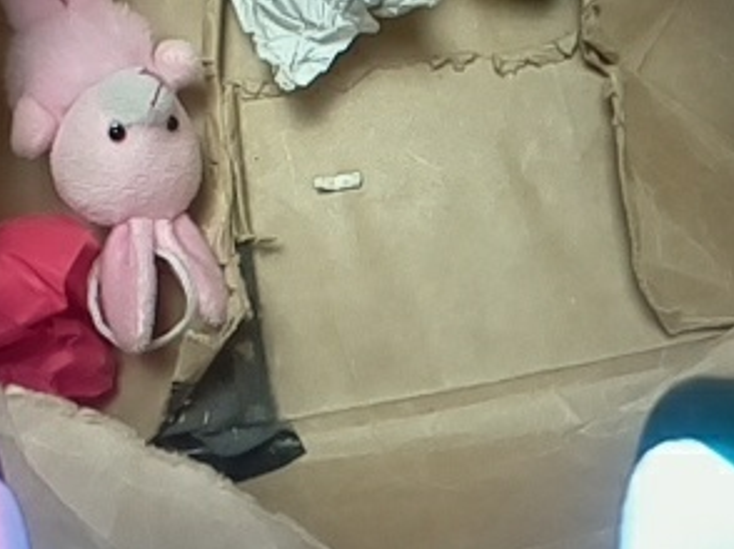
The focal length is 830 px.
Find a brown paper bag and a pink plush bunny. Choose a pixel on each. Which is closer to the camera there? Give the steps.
Brown paper bag: pixel (635, 168), depth ≈ 22.6 cm
Pink plush bunny: pixel (93, 93), depth ≈ 20.4 cm
Comparison: 20.4 < 22.6
Closer: pink plush bunny
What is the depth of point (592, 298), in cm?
22.2
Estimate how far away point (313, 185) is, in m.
0.23
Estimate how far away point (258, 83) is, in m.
0.24
